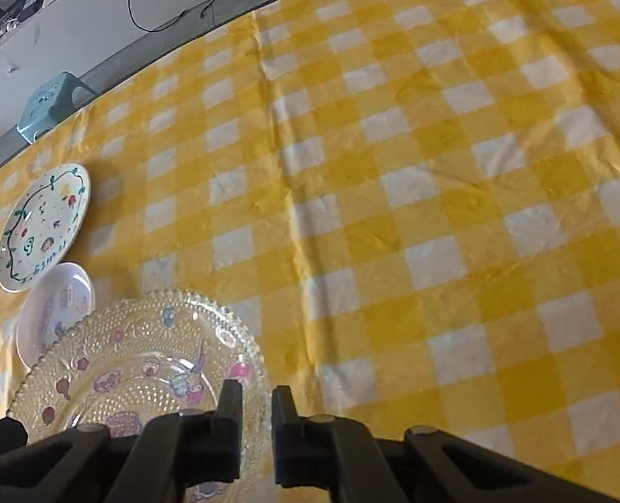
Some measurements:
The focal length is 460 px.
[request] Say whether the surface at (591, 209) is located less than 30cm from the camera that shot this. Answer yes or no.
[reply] Yes.
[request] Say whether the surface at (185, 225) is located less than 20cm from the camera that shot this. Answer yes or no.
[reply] No.
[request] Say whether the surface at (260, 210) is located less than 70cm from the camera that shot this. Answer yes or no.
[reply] Yes.
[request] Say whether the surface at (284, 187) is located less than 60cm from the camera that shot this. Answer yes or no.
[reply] Yes.
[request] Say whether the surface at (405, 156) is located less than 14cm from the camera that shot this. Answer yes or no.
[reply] No.
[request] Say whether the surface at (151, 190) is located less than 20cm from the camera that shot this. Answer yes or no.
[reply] No.
